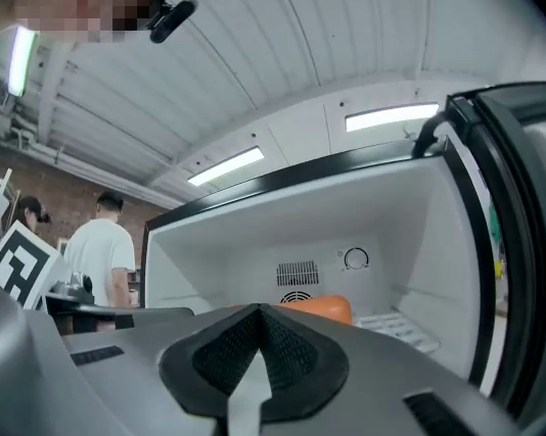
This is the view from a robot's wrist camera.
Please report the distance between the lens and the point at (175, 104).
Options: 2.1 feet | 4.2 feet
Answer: 4.2 feet
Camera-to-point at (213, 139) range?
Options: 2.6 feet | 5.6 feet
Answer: 5.6 feet
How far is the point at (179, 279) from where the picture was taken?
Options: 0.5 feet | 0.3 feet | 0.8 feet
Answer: 0.8 feet
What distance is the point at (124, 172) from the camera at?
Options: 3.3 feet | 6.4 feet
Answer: 6.4 feet
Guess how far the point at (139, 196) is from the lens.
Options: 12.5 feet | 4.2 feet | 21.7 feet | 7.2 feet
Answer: 7.2 feet
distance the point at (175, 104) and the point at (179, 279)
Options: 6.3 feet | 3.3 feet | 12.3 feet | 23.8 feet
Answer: 6.3 feet
